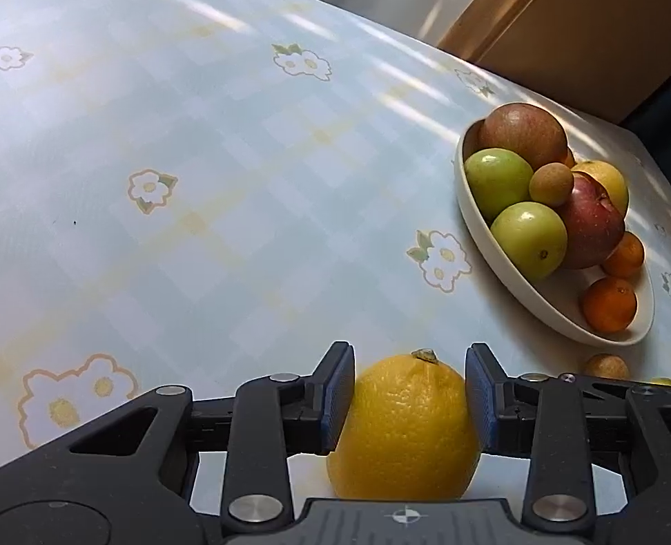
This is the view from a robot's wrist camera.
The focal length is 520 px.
Looking at this photo, what's the depth of the fruit bowl seen at (x=549, y=313)?
About 26.7 centimeters from the camera.
Looking at this photo, what's the depth of the lemon seen at (x=405, y=427)?
About 13.3 centimeters from the camera.
Looking at this photo, what's the depth of the flowered tablecloth seen at (x=141, y=126)?
About 23.0 centimeters from the camera.
Looking at this photo, what's the depth of the spot at pixel (x=39, y=4)?
About 23.4 centimeters from the camera.
